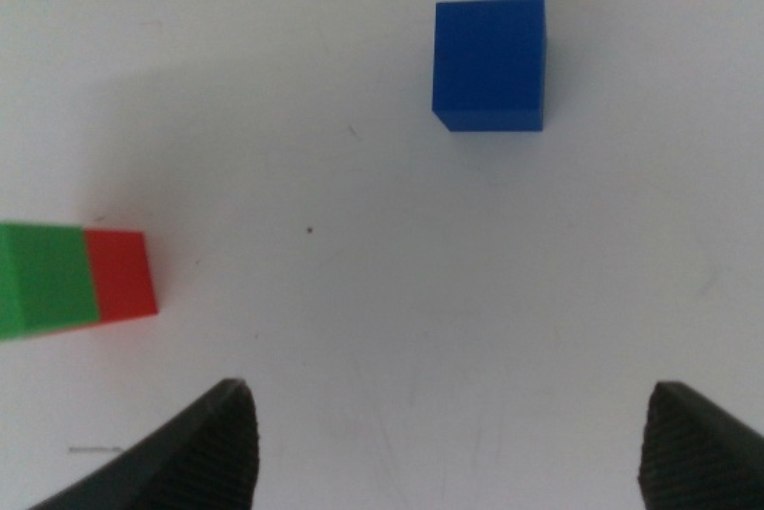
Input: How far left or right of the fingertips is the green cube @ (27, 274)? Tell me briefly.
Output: About 178 millimeters left, I think.
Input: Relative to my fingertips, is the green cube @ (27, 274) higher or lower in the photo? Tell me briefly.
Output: The green cube @ (27, 274) is higher in the photo.
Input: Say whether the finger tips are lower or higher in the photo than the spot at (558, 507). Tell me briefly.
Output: The finger tips are higher in the photo.
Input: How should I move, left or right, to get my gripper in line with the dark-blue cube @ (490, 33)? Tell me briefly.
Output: Right, no doubt.
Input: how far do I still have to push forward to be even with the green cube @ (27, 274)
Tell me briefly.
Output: Looks like 162 millimeters.
